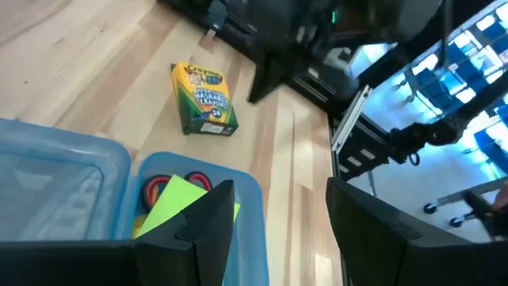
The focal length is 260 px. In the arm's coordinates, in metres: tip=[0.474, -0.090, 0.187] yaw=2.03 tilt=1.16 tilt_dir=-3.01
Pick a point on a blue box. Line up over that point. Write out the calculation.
Blue box: pixel (252, 230)
Where the gripper would land: (143, 277)
Gap right in the picture ≈ 0.117 m
Gap up in the picture ≈ 0.069 m
Picture right, in the arm's axes = (cos(yaw), sin(yaw)) = (cos(2.03), sin(2.03)) = (-0.443, 0.896)
Picture up, in the arm's axes = (-sin(yaw), cos(yaw)) = (-0.896, -0.443)
Move = gap right × picture right + gap up × picture up = 0.117 × (-0.443, 0.896) + 0.069 × (-0.896, -0.443) = (-0.114, 0.074) m
Goal = tip + move = (0.474, -0.090) + (-0.114, 0.074) = (0.360, -0.016) m
Distance to move = √((-0.114)² + 0.074²) = 0.136 m
Lined up to begin with (within 0.02 m)? 0.136 ≥ 0.02, so no
